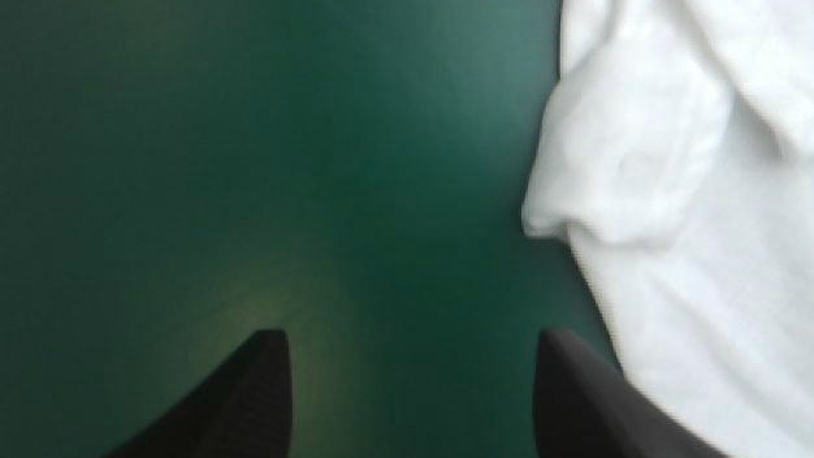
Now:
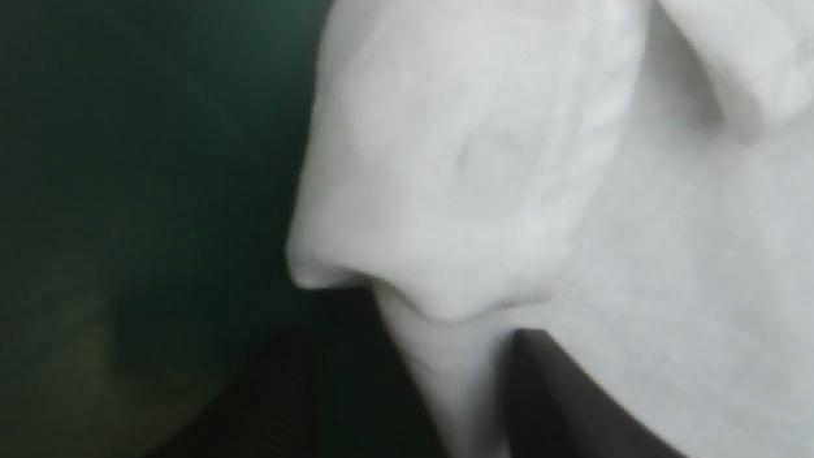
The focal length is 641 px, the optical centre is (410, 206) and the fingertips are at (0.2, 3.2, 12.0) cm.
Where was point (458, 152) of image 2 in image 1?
[619, 163]
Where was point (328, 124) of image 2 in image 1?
[550, 149]
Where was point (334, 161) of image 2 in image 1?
[554, 166]
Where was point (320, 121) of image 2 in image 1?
[545, 148]
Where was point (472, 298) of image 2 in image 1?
[623, 233]
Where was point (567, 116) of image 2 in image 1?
[681, 146]
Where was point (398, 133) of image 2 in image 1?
[588, 153]
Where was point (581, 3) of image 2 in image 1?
[691, 90]
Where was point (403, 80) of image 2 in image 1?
[592, 128]
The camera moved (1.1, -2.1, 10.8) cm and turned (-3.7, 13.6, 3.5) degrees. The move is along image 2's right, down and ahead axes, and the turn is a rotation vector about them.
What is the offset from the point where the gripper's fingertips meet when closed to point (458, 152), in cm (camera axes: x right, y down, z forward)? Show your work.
In image 1: (619, 163)
Lens distortion: small
Corrected for the turn = (619, 163) rotated by (3.7, -13.6, -3.5) degrees = (457, 116)
Shift in y = 116 - 152 = -36 px
Pixels from centre = 116 - 206 = -90 px
Depth = (focal length · move down - pixels from centre · move ahead) / shift = (641 · (-2.1) - (-90) · 10.8) / (-36) = (-1346.1 - (-972)) / (-36) = -374.1 / (-36) = 10.4 cm
Right of the camera = (x - centre x) · depth / focal length = (458 - 410) · 10.4 / 641 = 0.8 cm
Down from the camera = (y - centre y) · depth / focal length = (152 - 206) · 10.4 / 641 = -0.9 cm
Offset = (right, down, depth) - fingertips = (0.8, -0.9, 10.4) - (0.2, 3.2, 12.0) = (0.6, -4.1, -1.6) cm
Between the fingers? no
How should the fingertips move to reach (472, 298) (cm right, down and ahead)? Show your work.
In image 1: (623, 233)
Lens distortion: small
Corrected for the turn = (623, 233) rotated by (3.7, -13.6, -3.5) degrees = (464, 183)
Shift in y = 183 - 298 = -115 px
Pixels from centre = 183 - 206 = -23 px
Depth = (focal length · move down - pixels from centre · move ahead) / shift = (641 · (-2.1) - (-23) · 10.8) / (-115) = (-1346.1 - (-248.4)) / (-115) = -1097.7 / (-115) = 9.5 cm
Right of the camera = (x - centre x) · depth / focal length = (472 - 410) · 9.5 / 641 = 0.9 cm
Down from the camera = (y - centre y) · depth / focal length = (298 - 206) · 9.5 / 641 = 1.4 cm
Offset = (right, down, depth) - fingertips = (0.9, 1.4, 9.5) - (0.2, 3.2, 12.0) = (0.7, -1.8, -2.5) cm
Between the fingers? no
